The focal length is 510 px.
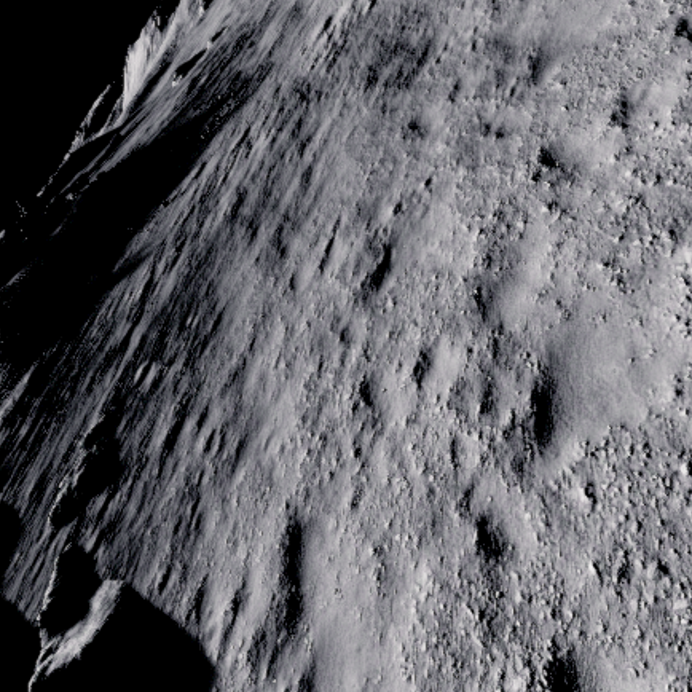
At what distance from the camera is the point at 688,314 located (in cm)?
446

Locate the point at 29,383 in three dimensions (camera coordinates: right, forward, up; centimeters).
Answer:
(-1316, 2227, -141)

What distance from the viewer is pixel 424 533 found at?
5735mm

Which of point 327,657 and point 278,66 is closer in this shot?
point 327,657

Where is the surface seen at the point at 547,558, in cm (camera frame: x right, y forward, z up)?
(176, 463, -182)

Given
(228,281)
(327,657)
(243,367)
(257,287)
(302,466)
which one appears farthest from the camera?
(228,281)

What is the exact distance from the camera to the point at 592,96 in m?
6.45

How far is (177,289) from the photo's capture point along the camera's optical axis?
1585 centimetres

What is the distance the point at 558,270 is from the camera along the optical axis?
18.8 ft

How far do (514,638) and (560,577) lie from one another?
2.15 feet

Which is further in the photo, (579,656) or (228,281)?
(228,281)

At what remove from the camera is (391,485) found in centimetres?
639

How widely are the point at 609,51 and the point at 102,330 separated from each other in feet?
60.2

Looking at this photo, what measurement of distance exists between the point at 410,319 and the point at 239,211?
9654mm

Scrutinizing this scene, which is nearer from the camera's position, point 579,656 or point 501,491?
point 579,656

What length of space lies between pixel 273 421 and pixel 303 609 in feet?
10.1

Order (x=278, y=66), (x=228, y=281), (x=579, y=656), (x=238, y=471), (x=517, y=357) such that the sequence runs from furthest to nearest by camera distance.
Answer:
(x=278, y=66) → (x=228, y=281) → (x=238, y=471) → (x=517, y=357) → (x=579, y=656)

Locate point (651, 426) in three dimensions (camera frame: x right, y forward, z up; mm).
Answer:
(2614, 4359, -671)

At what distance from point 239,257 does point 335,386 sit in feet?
22.1

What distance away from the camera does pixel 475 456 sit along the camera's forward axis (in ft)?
18.4

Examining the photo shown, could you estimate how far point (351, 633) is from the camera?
19.6 ft

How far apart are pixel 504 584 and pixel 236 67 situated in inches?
1222

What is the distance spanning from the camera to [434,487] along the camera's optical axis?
5.88 meters
